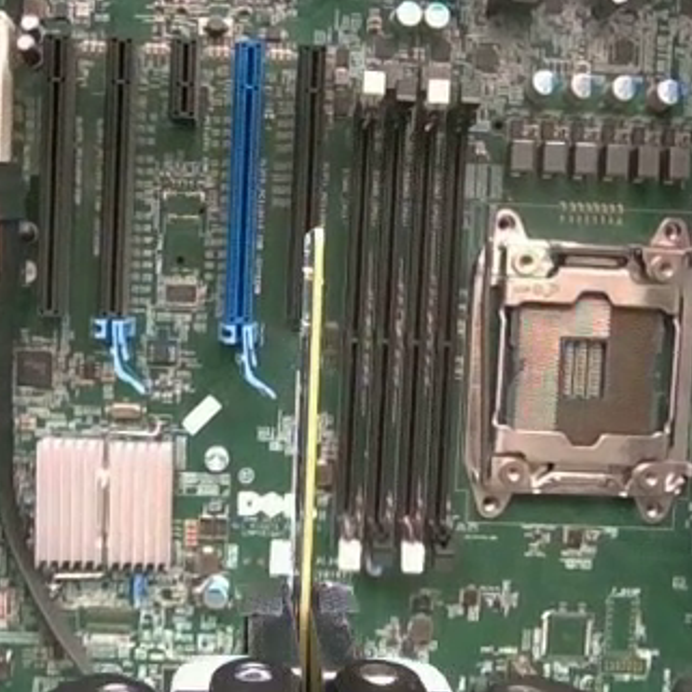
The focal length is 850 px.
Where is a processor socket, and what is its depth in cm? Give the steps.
Location: (580, 328)
Endpoints: (576, 494), (586, 244)
Span in pixels = sqrt((586 - 576)^2 + (494 - 244)^2) = 250 px
Actual span: about 8.3 cm
Depth = focal length * actual span / span in pixels = 850 * 8.3 / 250 = 28.2 cm
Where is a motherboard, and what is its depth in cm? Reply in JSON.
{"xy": [374, 324], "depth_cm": 28.2}
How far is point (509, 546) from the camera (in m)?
0.290
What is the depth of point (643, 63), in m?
0.281
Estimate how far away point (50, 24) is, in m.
0.279
